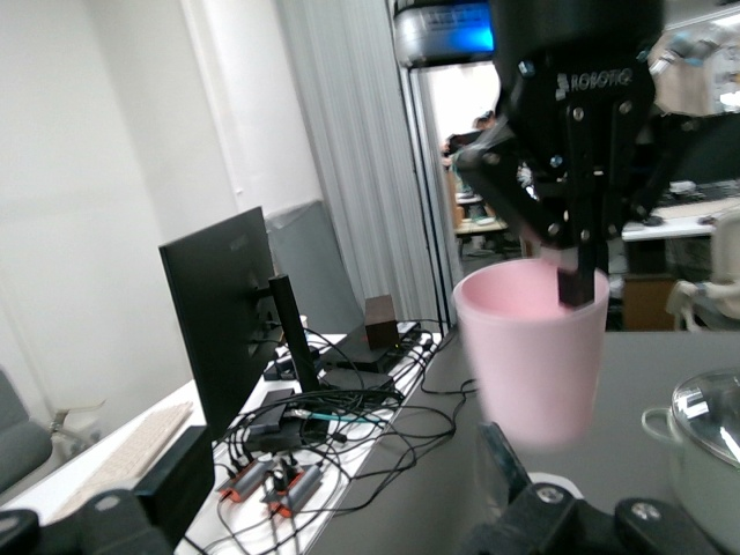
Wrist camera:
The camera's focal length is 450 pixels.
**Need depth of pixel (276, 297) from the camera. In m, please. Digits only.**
0.911

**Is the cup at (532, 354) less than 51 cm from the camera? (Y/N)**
Y

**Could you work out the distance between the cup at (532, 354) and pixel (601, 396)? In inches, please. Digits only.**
28.2

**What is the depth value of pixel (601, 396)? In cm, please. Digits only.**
84.8

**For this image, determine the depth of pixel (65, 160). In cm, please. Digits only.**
204.1

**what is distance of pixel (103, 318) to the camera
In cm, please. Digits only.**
215.1

